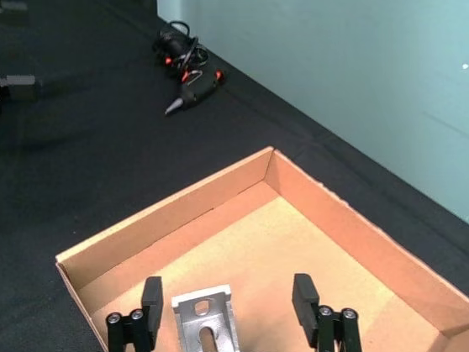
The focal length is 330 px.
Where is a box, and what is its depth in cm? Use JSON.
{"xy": [258, 223], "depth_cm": 28.9}
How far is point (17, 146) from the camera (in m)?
0.323
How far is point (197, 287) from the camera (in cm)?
24.0
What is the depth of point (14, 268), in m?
0.237
